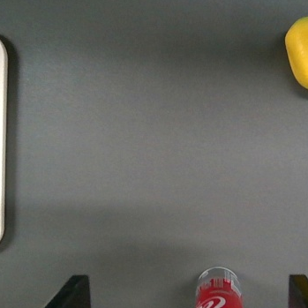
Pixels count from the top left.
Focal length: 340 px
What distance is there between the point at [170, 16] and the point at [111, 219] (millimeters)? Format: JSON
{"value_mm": 248}
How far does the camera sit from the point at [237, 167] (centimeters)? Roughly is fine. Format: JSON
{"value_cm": 39}
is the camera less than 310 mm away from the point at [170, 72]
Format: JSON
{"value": false}
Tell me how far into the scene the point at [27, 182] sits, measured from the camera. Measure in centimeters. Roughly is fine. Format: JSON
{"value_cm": 43}
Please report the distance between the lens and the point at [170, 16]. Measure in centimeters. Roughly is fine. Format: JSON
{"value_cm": 40}
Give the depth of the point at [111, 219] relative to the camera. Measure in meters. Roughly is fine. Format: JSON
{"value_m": 0.42}
